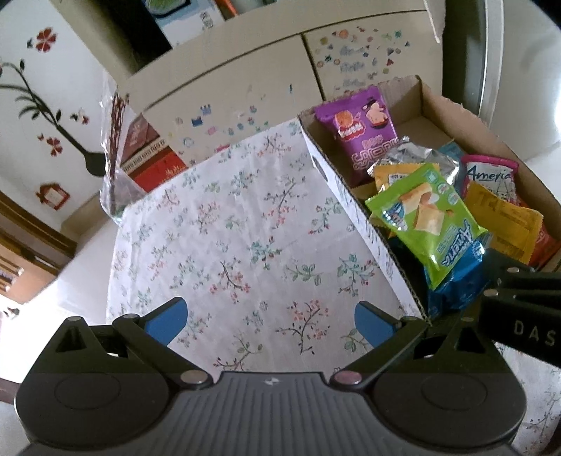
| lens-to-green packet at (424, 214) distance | 0.164 m |
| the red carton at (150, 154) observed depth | 0.560 m |
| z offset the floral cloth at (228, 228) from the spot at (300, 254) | 0.053 m |
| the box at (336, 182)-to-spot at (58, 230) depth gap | 0.711 m |
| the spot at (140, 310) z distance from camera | 0.326 m |
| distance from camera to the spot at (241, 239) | 0.314 m |
